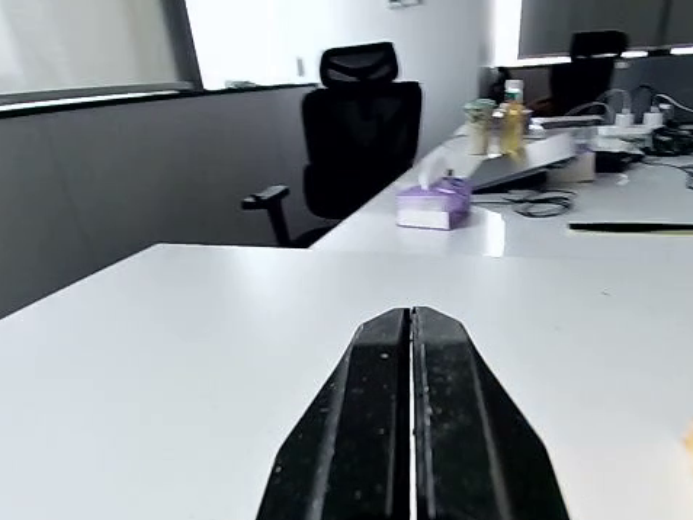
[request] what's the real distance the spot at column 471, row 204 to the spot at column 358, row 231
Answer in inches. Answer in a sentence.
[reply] The distance of the spot at column 471, row 204 from the spot at column 358, row 231 is about 8.1 inches.
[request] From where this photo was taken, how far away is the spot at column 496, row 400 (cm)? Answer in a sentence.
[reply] The spot at column 496, row 400 appears at a camera distance of 6.2 centimetres.
